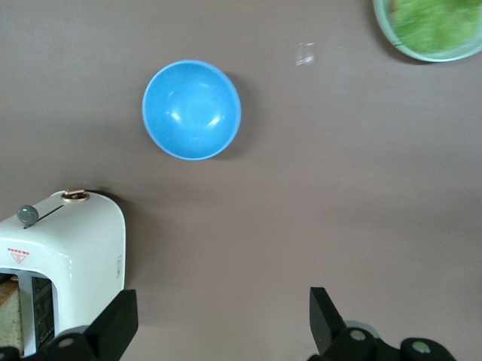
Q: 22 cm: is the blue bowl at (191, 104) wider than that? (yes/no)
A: no
